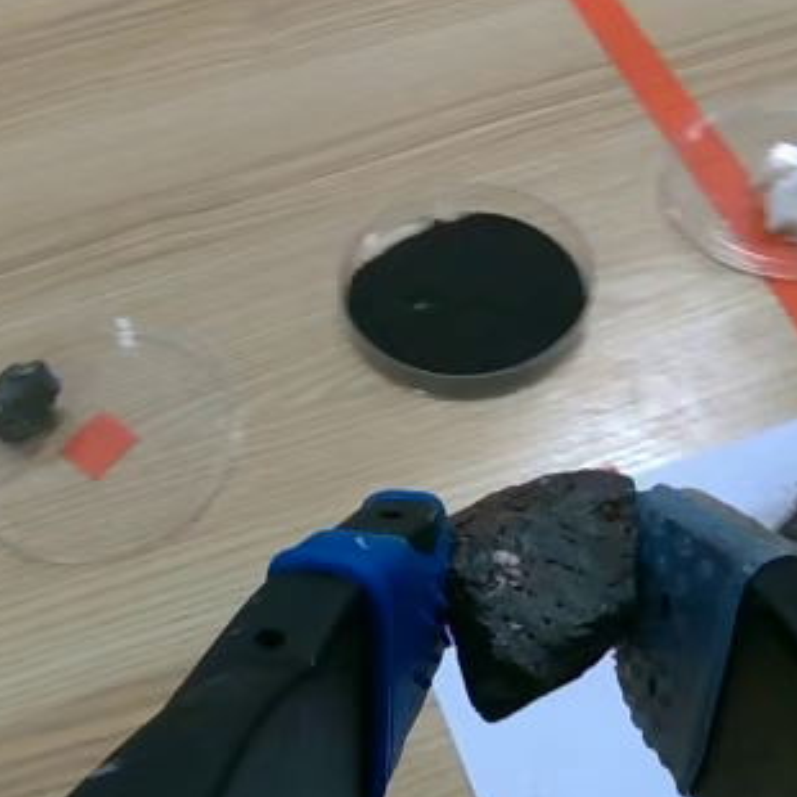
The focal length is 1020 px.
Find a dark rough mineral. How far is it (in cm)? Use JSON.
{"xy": [541, 587], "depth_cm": 13.1}
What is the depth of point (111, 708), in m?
0.286
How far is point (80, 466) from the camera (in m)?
0.325
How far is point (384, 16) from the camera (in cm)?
42.9
